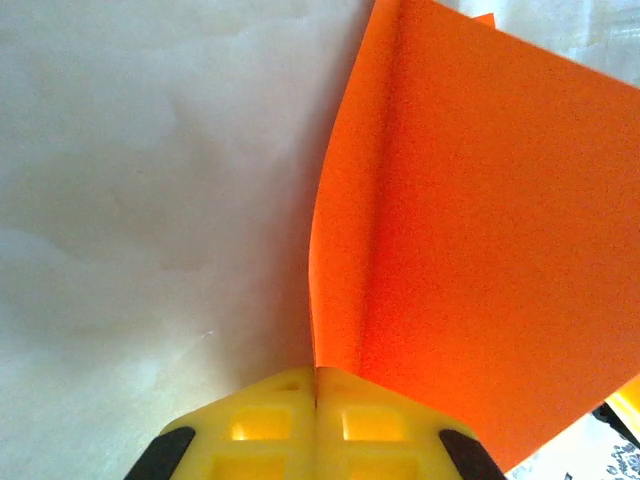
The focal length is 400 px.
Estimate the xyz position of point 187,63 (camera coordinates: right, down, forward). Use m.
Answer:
(-0.021, -0.030, 0.065)

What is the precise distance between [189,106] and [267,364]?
61mm

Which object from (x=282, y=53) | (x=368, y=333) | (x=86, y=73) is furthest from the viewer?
(x=368, y=333)

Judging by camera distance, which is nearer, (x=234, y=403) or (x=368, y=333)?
(x=234, y=403)

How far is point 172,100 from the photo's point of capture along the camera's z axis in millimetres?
65

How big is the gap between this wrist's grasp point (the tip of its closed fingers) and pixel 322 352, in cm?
1.1

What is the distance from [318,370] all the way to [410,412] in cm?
2.4

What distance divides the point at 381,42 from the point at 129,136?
6.2 cm

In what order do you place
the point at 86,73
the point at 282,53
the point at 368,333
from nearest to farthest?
1. the point at 86,73
2. the point at 282,53
3. the point at 368,333

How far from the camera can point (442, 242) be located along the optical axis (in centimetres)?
9.9

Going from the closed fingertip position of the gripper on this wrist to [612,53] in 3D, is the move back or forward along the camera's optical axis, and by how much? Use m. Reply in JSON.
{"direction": "forward", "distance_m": 0.112}

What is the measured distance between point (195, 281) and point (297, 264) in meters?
0.03

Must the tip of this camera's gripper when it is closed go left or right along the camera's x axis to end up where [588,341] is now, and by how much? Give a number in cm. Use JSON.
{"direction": "right", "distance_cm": 7.3}

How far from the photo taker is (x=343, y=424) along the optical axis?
0.07 meters

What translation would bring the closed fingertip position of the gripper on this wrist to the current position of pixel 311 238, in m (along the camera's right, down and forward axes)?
(-0.001, -0.035, 0.000)

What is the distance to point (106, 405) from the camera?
0.233 feet

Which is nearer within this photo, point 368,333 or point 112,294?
point 112,294

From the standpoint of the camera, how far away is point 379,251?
107 mm

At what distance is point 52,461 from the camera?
67 mm

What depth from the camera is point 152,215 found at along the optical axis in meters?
0.07

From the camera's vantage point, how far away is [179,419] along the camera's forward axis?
2.61 inches

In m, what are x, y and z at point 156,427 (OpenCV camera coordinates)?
(-0.032, 0.038, 0.080)

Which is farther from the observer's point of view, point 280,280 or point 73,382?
point 280,280

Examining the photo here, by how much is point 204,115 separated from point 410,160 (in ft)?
0.17

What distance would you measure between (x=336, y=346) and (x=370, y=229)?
33 millimetres

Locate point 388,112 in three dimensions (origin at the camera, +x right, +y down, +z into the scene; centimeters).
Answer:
(1.9, -3.3, 9.8)

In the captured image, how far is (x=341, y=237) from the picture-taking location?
0.10m
